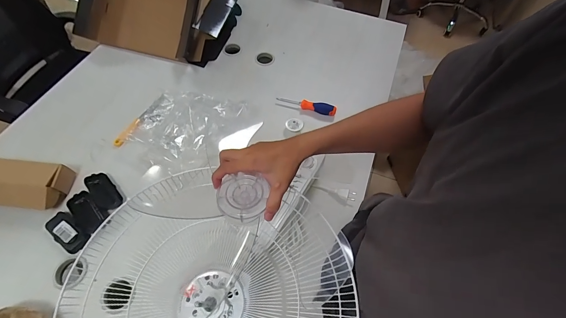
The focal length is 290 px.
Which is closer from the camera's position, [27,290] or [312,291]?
[312,291]

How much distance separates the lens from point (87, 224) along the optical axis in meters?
0.661

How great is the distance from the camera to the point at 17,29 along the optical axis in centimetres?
149.7

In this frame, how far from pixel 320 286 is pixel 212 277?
0.676 feet

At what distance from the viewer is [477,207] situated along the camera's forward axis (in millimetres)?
246

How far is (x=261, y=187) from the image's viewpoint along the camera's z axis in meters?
0.473

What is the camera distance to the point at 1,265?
62.4cm

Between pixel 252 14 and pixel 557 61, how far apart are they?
0.984 m

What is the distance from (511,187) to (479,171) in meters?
0.036

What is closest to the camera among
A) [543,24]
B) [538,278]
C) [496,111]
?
[538,278]

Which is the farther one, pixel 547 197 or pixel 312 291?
pixel 312 291

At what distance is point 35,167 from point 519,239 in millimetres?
884

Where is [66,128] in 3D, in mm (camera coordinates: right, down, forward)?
(-649, -90, 861)

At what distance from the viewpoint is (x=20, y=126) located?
0.815 meters

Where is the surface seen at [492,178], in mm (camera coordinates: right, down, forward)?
(175, 16, 243)

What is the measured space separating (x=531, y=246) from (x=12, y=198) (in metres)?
0.895

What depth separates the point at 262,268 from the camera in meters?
0.492

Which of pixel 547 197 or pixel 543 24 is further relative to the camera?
pixel 543 24

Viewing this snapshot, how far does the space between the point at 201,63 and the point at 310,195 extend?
1.840 feet

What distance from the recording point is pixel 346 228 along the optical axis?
57.9cm

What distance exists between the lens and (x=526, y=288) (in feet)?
0.674

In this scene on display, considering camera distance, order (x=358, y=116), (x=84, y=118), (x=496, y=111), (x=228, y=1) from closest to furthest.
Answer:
1. (x=496, y=111)
2. (x=358, y=116)
3. (x=84, y=118)
4. (x=228, y=1)

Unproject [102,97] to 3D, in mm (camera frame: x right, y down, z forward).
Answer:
(-556, -191, 883)
